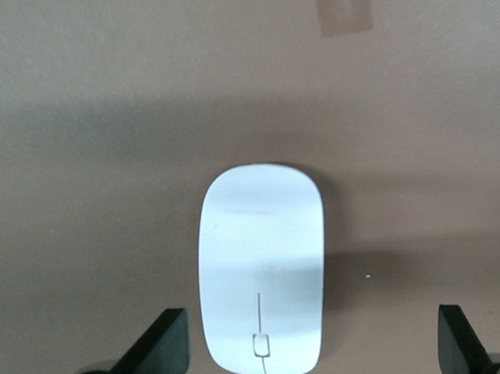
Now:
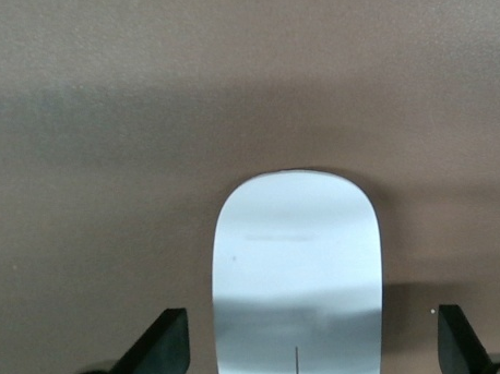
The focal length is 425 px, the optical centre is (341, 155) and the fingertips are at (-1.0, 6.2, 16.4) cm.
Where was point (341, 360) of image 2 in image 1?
[290, 307]
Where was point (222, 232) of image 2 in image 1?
[207, 208]
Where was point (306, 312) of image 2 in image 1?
[266, 268]
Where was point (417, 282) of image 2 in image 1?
[355, 253]
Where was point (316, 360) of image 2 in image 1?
[273, 304]
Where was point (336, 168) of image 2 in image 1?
[295, 163]
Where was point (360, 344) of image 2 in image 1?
[306, 293]
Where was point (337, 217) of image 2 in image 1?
[293, 199]
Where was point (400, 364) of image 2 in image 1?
[340, 319]
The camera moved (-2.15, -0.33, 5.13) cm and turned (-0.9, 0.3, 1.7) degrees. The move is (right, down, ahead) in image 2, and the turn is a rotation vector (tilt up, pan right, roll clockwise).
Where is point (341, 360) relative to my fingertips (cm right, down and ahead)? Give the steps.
Match in image 1: (290, 307)
Lens distortion: small
With the camera's turn undone = (290, 307) rotated by (0.9, -0.3, -1.7) degrees = (292, 301)
Shift in y = 301 - 360 = -59 px
Pixels from centre = 301 - 155 = 146 px
Depth = (focal length × move down - pixels from centre × move ahead) / shift = (425 × (-0.33) - 146 × 5.13) / (-59) = (-140.25 - 748.98) / (-59) = -889.23 / (-59) = 15.1 cm
Right of the camera = (x - centre x) × depth / focal length = (341 - 341) × 15.1 / 425 = 0.0 cm
Down from the camera = (y - centre y) × depth / focal length = (360 - 155) × 15.1 / 425 = 7.3 cm
Offset = (right, down, depth) - fingertips = (0.0, 7.3, 15.1) - (-1.0, 6.2, 16.4) = (1.0, 1.1, -1.3) cm
Is that point where the fingertips would close? maybe
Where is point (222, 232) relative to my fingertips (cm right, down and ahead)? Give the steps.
Match in image 1: (207, 208)
Lens distortion: small
With the camera's turn undone = (207, 208) rotated by (0.9, -0.3, -1.7) degrees = (206, 205)
Shift in y = 205 - 232 = -27 px
Pixels from centre = 205 - 155 = 50 px
Depth = (focal length × move down - pixels from centre × move ahead) / shift = (425 × (-0.33) - 50 × 5.13) / (-27) = (-140.25 - 256.5) / (-27) = -396.75 / (-27) = 14.7 cm
Right of the camera = (x - centre x) × depth / focal length = (222 - 341) × 14.7 / 425 = -4.1 cm
Down from the camera = (y - centre y) × depth / focal length = (232 - 155) × 14.7 / 425 = 2.7 cm
Offset = (right, down, depth) - fingertips = (-4.1, 2.7, 14.7) - (-1.0, 6.2, 16.4) = (-3.1, -3.5, -1.7) cm
Is that point where the fingertips would close? no
